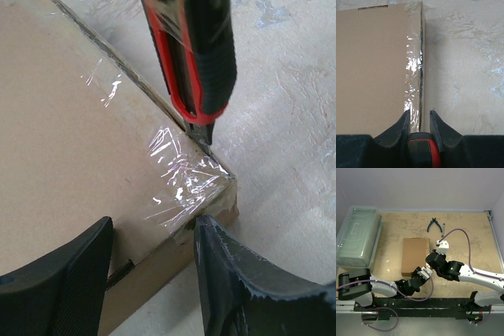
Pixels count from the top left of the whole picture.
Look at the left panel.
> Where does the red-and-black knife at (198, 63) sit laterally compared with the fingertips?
Right by 1.5 centimeters.
